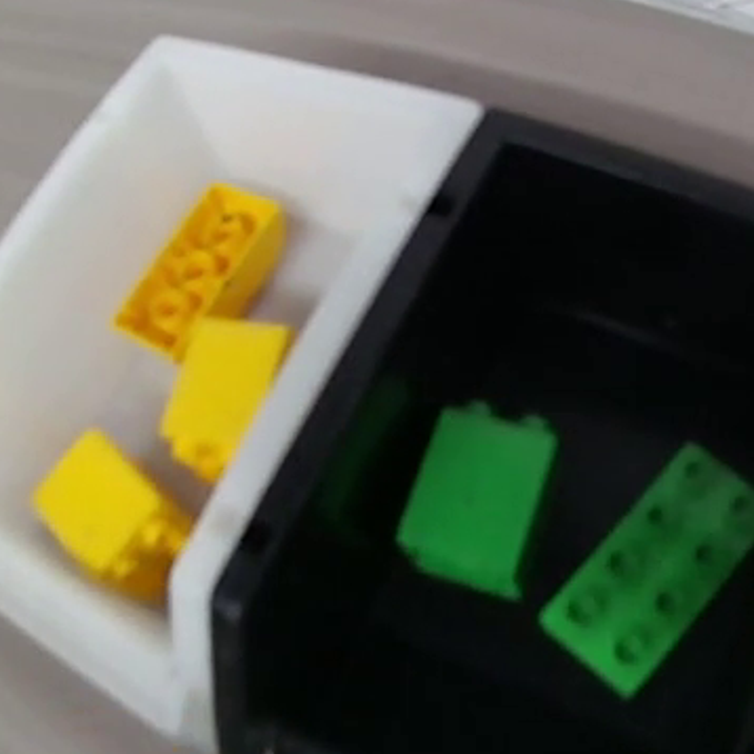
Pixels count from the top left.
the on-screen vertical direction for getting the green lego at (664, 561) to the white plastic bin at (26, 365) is up
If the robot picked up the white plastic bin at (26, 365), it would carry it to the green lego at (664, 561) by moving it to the right in the frame.
